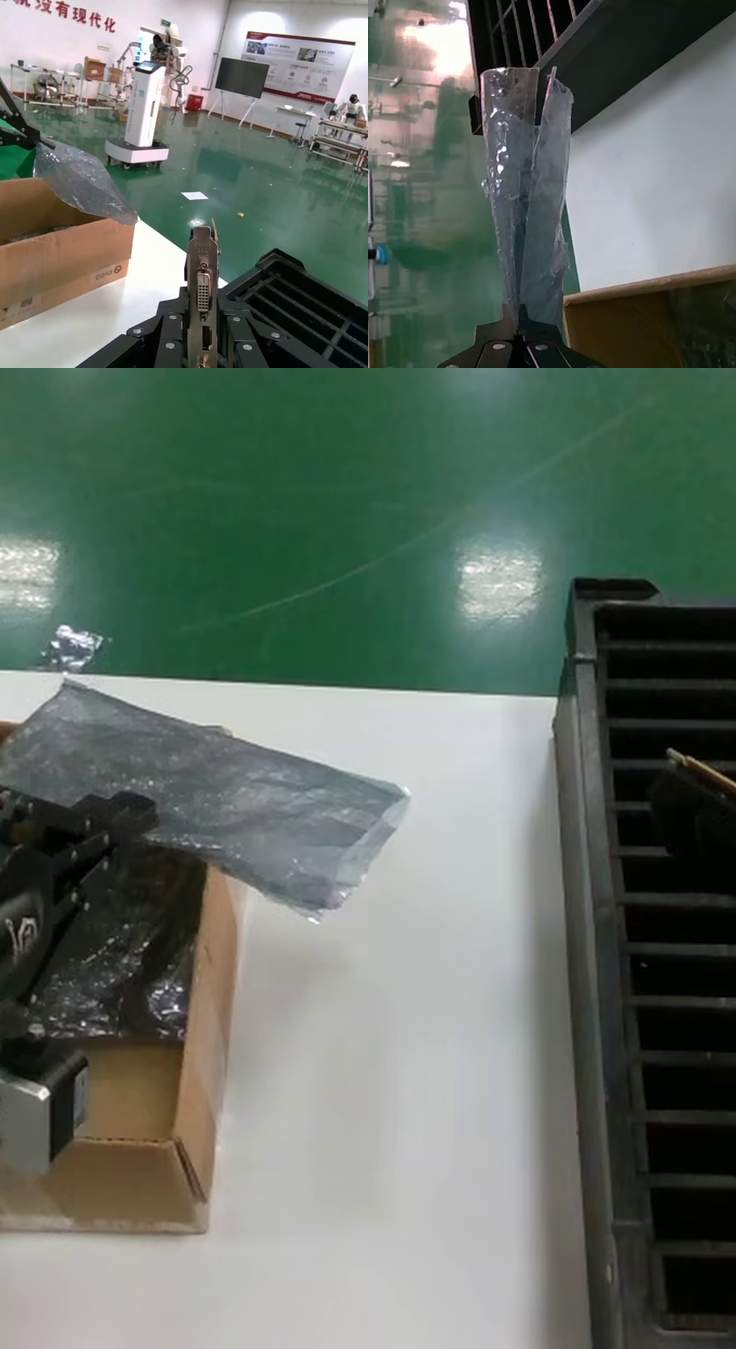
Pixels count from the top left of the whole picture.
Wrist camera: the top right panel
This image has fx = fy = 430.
Measured point to point, the black container at (588,14) and the box at (631,320) are twelve inches apart.
The camera sees the box at (631,320) at a depth of eighteen inches.
The distance from the camera to the black container at (588,14) is sixteen inches.
Between point (723,212) and point (432,170), the nearer to the camera turns out to be point (723,212).
From the camera's viewpoint, the closer of point (424,166) and point (611,13) is point (611,13).
Point (717,227) and point (424,166) sit about one hundred fifty-seven inches from each other.
Between point (427,264) and point (717,227), the one closer to the camera is point (717,227).
